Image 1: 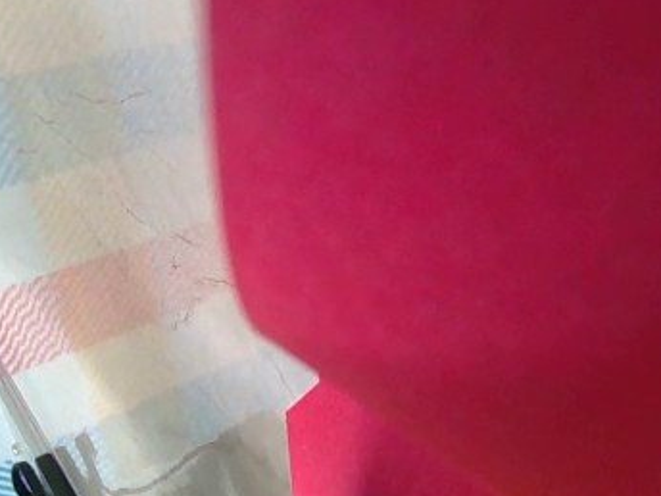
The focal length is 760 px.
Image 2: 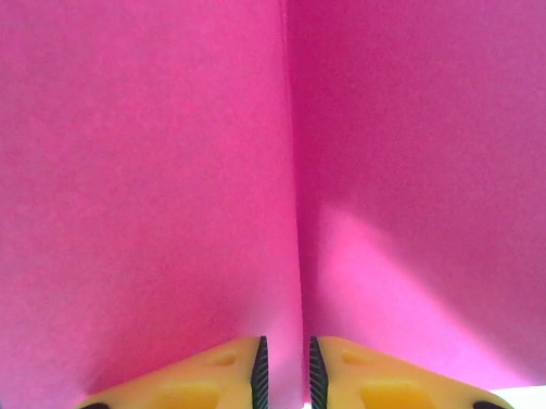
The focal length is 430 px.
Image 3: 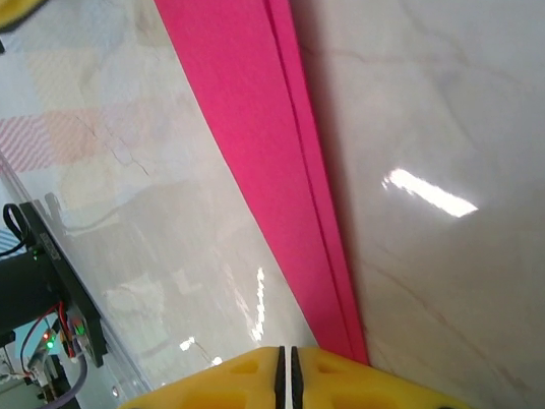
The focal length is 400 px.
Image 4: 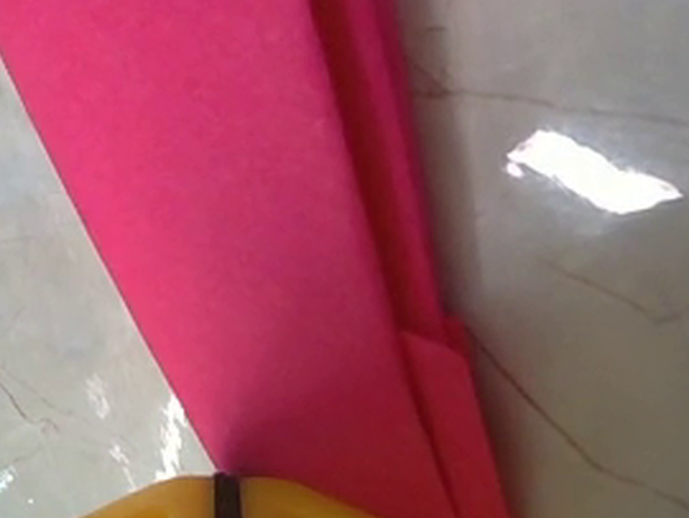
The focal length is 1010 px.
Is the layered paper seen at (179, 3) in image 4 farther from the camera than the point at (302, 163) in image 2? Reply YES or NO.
NO

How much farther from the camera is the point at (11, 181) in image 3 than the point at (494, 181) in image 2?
409 mm

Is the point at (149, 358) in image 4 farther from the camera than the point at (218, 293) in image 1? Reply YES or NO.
NO

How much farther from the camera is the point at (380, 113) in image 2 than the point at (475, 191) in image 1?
28 mm

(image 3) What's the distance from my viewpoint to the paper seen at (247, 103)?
~77 mm

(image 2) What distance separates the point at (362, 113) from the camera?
~94 mm

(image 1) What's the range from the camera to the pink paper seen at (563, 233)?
~57 mm

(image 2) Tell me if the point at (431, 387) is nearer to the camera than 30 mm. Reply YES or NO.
NO

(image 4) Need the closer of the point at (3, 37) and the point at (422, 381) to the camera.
the point at (422, 381)

